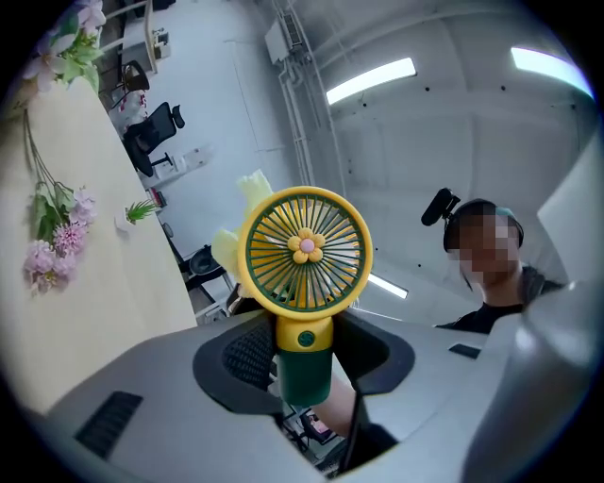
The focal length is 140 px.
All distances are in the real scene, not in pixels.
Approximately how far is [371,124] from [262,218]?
123.08 inches

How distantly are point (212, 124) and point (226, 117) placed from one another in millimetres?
277

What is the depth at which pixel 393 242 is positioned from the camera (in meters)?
2.93

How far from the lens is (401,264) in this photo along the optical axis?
295.9 cm

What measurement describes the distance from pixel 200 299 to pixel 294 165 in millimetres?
3368

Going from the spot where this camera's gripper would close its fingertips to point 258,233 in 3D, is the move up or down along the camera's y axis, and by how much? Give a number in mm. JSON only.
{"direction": "up", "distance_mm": 58}

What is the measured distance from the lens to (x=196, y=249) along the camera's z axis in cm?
227.5

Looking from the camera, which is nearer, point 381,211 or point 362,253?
point 362,253

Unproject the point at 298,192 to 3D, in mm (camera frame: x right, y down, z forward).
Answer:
(-2, -33, 97)

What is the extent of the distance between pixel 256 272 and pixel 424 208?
3039mm

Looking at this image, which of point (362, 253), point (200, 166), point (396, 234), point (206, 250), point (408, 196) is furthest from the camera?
point (396, 234)

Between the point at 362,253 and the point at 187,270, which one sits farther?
the point at 187,270

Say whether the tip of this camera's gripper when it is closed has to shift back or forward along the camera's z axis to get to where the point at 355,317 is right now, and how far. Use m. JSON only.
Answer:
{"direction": "back", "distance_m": 0.023}

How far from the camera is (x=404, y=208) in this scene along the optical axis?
2.39m

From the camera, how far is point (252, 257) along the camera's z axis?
0.312ft

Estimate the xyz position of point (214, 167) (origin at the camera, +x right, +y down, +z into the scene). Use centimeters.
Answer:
(-148.4, -124.8, 207.3)

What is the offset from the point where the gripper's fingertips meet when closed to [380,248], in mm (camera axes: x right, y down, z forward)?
(1940, 151, 3159)

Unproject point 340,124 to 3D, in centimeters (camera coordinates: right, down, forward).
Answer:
(80.7, -242.5, 247.5)

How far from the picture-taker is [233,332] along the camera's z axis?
67mm

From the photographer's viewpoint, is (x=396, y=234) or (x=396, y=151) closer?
(x=396, y=151)

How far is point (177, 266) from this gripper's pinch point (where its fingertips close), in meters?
0.72

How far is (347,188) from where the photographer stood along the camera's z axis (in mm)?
3271

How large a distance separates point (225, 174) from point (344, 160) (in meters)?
2.52

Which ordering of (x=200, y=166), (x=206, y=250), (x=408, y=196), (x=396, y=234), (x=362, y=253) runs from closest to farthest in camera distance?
(x=362, y=253) → (x=206, y=250) → (x=200, y=166) → (x=408, y=196) → (x=396, y=234)

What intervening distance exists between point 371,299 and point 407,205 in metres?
2.21

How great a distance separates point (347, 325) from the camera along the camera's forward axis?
85 millimetres

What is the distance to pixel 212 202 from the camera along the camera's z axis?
2235 millimetres
